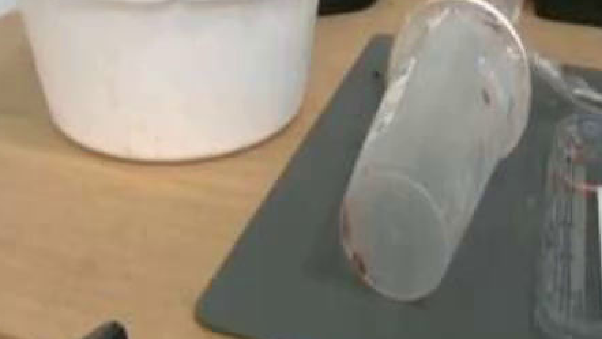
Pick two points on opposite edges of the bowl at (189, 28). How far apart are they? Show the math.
Physical size ≈ 18.3 cm
Opposite edges: (25, 32), (314, 25)
Apparent size = √((314 - 25)² + (32 - 25)²) = 289 px
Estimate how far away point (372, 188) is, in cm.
31.2
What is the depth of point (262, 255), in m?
0.359
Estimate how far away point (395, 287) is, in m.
0.330
